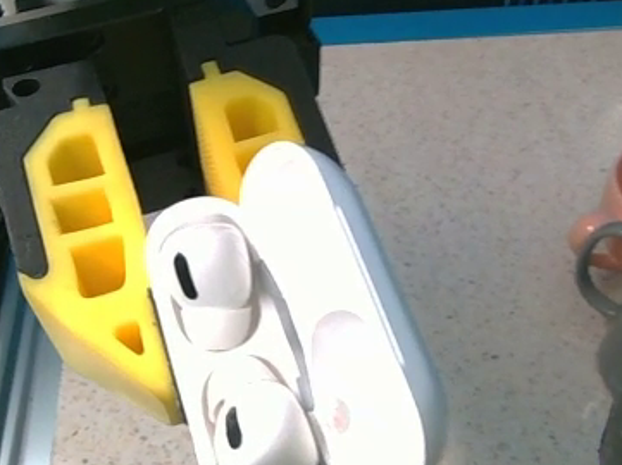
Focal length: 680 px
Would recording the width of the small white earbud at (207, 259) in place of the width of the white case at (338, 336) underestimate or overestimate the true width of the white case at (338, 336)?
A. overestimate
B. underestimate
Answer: B
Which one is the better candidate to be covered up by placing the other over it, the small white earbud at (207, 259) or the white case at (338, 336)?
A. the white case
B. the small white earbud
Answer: B
